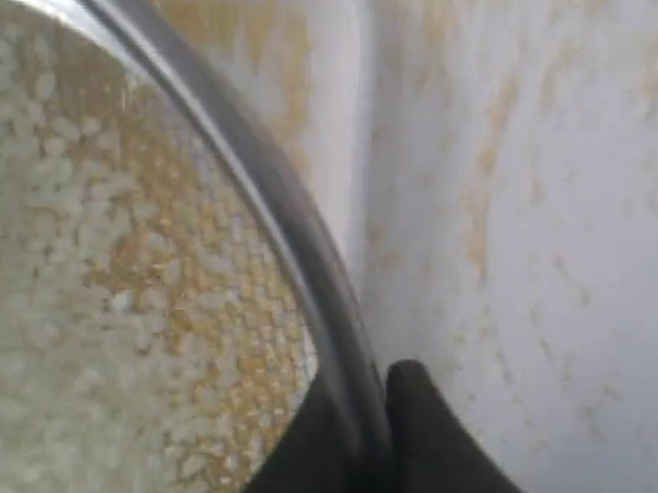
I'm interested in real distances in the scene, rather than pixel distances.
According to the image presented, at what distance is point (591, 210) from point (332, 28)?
89 millimetres

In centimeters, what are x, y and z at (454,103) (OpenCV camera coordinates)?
(3.6, -4.1, 20.6)

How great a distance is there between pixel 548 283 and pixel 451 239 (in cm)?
3.0

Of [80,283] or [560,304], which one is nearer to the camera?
[80,283]

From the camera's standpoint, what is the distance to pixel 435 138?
0.21 m

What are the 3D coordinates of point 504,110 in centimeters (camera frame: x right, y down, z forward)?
(5.0, -3.9, 20.5)

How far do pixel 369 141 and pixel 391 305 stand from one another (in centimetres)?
4.8

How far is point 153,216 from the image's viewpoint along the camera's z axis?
0.444ft

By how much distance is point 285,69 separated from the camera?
8.07 inches

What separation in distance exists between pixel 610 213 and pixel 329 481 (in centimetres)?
14.3

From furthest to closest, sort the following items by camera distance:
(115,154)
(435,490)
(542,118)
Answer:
(542,118) → (115,154) → (435,490)

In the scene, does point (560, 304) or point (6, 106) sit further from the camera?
point (560, 304)

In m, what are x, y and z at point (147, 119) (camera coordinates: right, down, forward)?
(-0.033, -0.023, 0.134)

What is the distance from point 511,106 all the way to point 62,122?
4.85 inches

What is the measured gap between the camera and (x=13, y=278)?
0.14 meters

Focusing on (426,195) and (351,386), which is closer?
(351,386)

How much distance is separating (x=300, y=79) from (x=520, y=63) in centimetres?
6.2

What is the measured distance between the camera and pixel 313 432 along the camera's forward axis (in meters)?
0.10

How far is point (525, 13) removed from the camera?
0.666ft

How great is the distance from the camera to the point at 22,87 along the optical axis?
13.4cm

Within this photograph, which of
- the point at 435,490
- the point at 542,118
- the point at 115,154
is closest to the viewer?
the point at 435,490

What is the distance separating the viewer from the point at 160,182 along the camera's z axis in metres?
0.14

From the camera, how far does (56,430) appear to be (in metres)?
0.14
